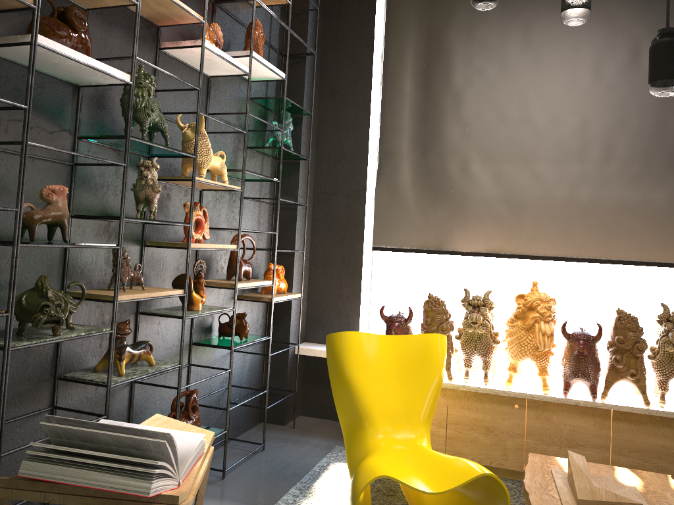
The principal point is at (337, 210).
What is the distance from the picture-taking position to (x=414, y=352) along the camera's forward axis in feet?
9.93

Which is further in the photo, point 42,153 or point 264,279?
point 264,279

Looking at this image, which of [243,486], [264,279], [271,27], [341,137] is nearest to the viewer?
[243,486]

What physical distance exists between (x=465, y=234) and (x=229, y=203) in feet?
5.53

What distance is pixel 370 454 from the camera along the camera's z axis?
2.65 m

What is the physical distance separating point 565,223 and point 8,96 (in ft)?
11.0

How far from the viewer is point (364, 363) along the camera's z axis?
294 centimetres

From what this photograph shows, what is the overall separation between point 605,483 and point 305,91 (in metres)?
3.11

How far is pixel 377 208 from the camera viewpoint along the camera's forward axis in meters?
4.41

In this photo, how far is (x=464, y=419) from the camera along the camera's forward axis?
351 centimetres

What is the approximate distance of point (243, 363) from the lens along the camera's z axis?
3.98 metres

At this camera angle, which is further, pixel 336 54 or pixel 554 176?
pixel 336 54

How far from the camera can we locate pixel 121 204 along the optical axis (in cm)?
236

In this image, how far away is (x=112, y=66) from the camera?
2665 millimetres

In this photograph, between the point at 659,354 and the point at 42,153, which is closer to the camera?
the point at 42,153

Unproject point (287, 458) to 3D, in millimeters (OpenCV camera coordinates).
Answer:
(-302, 1531, 3587)

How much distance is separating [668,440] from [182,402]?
103 inches

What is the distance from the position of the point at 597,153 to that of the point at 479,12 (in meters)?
1.33

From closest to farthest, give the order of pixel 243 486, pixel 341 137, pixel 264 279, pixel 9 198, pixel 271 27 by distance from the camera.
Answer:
pixel 9 198 → pixel 243 486 → pixel 264 279 → pixel 271 27 → pixel 341 137

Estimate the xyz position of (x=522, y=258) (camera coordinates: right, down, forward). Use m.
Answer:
(1.30, 0.34, 4.05)

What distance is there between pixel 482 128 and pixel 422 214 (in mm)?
753

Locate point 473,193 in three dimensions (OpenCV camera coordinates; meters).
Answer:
(0.98, -0.12, 4.17)

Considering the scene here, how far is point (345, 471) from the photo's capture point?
3.41m
